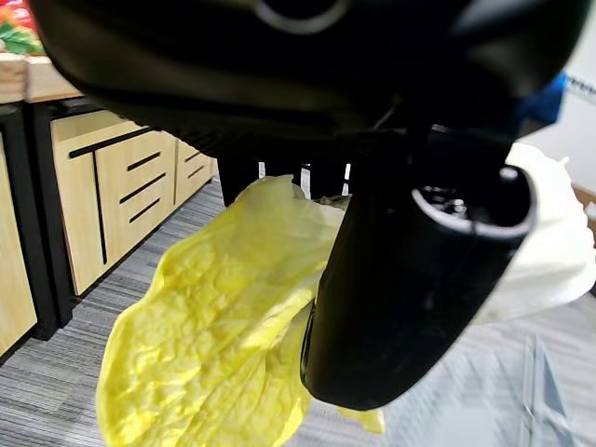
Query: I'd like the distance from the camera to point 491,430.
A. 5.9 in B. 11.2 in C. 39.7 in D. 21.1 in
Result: C. 39.7 in
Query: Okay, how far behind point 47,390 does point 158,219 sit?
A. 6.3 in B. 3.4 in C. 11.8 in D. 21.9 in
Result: D. 21.9 in
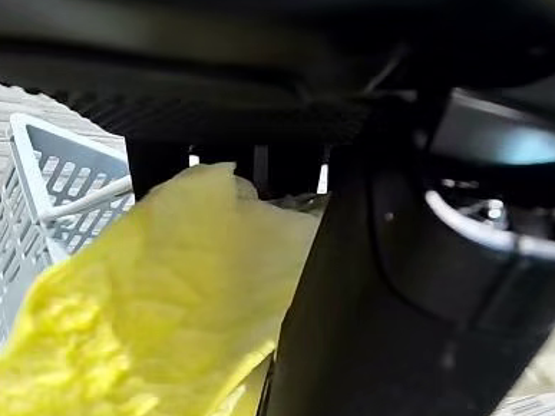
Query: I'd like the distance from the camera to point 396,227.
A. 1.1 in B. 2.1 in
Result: B. 2.1 in
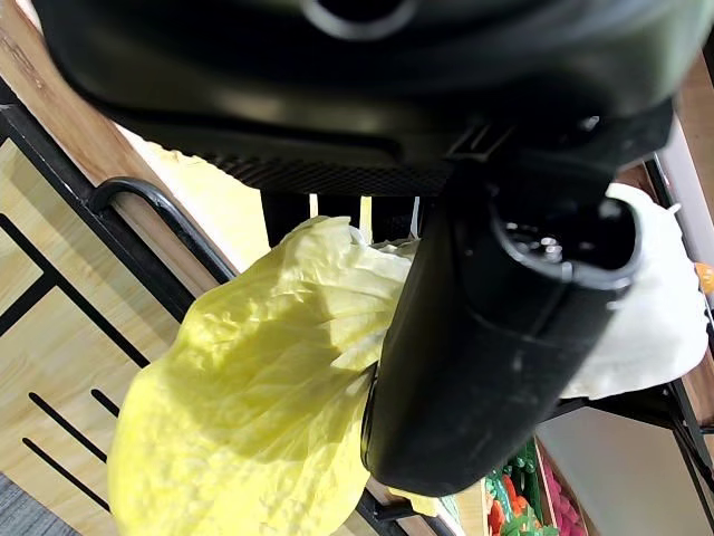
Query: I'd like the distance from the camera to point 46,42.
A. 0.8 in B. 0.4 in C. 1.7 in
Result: C. 1.7 in
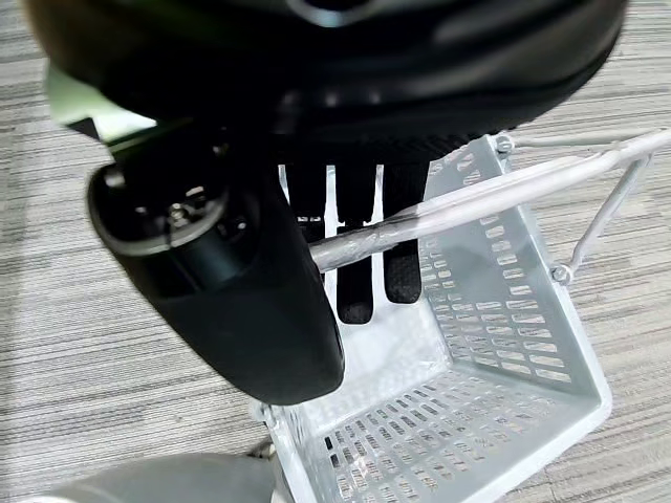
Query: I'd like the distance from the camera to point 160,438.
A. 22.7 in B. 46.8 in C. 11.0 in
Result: A. 22.7 in
